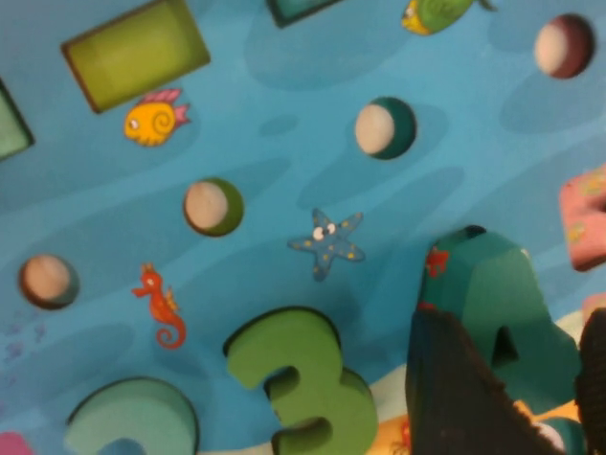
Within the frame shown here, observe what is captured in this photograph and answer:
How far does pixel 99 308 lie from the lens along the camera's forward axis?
119 millimetres

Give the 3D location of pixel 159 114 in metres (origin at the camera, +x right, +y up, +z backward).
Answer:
(-0.027, 0.021, -0.110)

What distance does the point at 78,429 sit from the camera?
0.386ft

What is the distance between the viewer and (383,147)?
0.118m

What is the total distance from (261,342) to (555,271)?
65mm

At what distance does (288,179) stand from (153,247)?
30 millimetres

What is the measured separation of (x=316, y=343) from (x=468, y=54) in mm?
64

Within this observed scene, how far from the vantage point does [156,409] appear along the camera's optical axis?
0.119m

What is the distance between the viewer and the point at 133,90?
4.27 inches

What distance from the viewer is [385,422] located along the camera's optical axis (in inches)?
5.21

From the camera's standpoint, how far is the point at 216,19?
0.350 ft

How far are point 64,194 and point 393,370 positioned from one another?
7.8cm

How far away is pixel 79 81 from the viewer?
0.107 meters

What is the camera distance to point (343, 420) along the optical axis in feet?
0.405

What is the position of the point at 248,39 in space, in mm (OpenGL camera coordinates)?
(-10, 35, -108)

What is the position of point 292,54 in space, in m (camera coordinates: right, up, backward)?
(-0.002, 0.032, -0.109)

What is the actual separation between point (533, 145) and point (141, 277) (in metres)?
0.084
